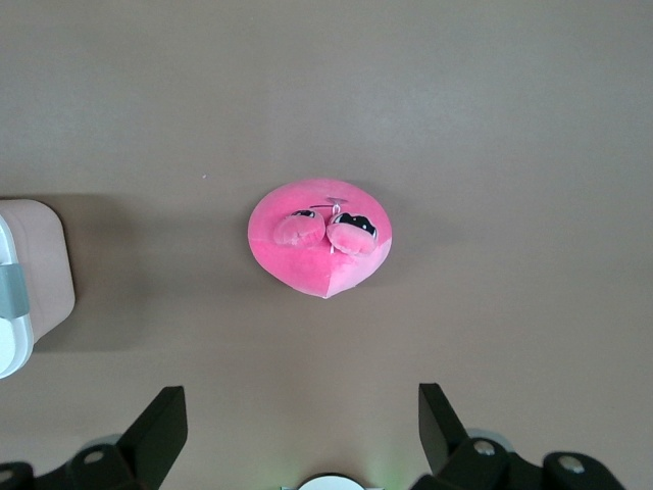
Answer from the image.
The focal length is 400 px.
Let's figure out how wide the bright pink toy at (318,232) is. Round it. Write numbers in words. Seventeen centimetres.
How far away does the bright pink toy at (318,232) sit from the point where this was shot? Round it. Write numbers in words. Forty-one centimetres.
